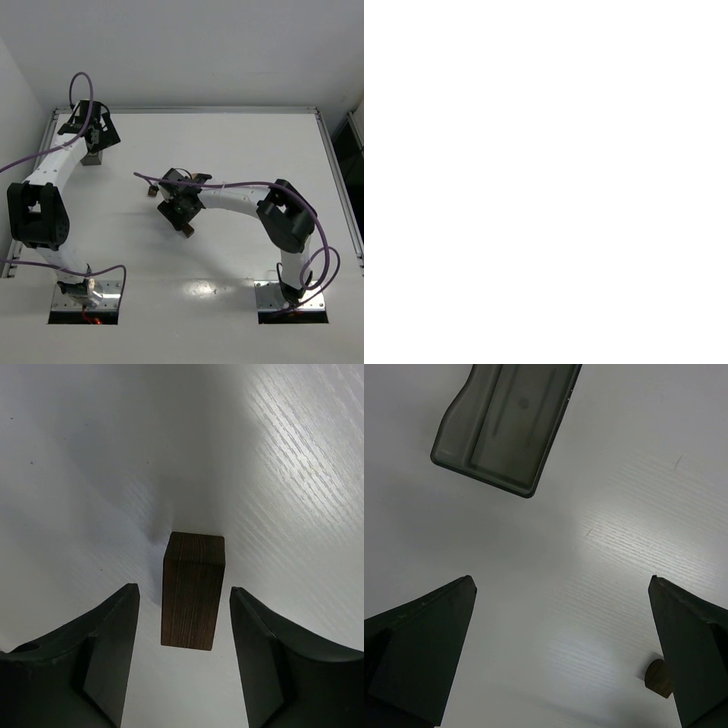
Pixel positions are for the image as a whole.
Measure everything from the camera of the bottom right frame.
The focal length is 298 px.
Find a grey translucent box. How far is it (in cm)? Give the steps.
Position in the image: (507, 425)
Edges: (457, 395), (557, 432)
Span in pixels = √((557 − 457)² + (432 − 395)²) = 107 px
Physical span ≈ 9.4 cm
Depth = focal length × physical span / span in pixels = 298 × 9.4 / 107 = 26.2 cm
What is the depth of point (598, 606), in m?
0.310
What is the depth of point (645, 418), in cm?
28.5
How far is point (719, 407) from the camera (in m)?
0.289
